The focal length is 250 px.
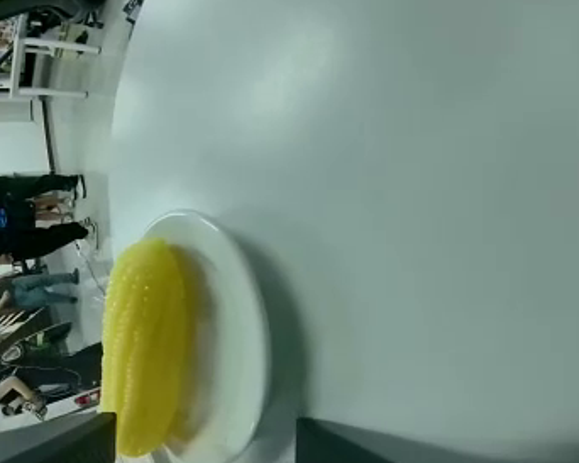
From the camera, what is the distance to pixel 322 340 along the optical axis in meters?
0.090

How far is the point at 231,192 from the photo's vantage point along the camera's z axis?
109 mm

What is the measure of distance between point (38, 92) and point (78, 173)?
0.926 metres

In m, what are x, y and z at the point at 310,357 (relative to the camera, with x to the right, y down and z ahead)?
(0.010, 0.046, 0.091)

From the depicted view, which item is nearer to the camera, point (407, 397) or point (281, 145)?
point (407, 397)

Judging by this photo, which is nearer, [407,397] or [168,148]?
[407,397]

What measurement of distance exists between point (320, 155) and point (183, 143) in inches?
2.88

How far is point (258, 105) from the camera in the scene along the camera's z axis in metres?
0.100

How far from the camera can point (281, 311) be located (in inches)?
3.83

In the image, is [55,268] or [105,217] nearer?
[105,217]

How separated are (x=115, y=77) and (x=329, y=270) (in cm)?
218.5

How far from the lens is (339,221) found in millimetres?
87

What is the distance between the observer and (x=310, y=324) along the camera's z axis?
0.092m

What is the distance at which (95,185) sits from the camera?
5.995 feet

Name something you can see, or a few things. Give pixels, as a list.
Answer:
- plate [239, 321]
- corn [149, 346]
- table [452, 119]

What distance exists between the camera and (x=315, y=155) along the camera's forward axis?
0.090 m

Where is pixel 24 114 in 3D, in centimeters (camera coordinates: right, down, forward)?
(-418.6, -239.9, 283.8)

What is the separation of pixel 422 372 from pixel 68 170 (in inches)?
142.96
